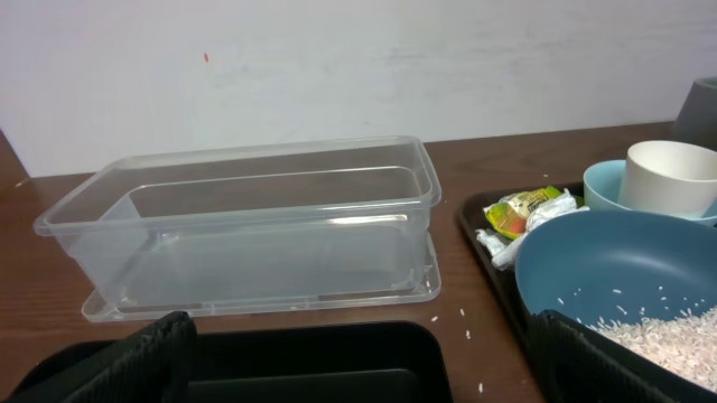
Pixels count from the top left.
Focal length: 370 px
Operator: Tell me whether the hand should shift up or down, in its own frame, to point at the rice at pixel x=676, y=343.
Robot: It's down in the gripper's frame.
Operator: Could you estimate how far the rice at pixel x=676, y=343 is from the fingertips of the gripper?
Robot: 11 inches, roughly.
